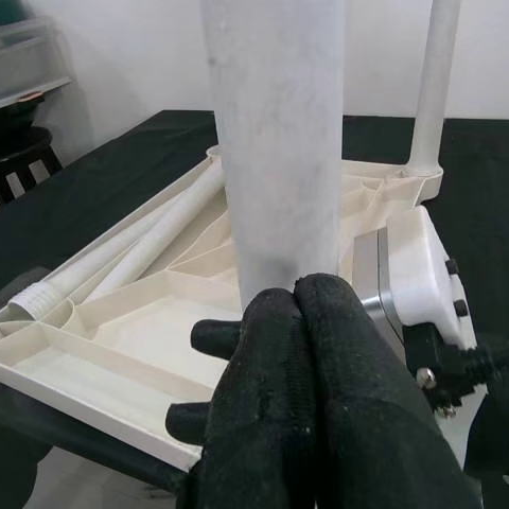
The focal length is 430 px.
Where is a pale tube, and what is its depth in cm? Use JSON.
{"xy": [424, 164], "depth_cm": 60.0}
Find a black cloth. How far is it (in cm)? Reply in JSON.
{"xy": [494, 214], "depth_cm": 53.8}
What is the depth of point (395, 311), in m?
0.147
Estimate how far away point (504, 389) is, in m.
0.185
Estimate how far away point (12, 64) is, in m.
0.918
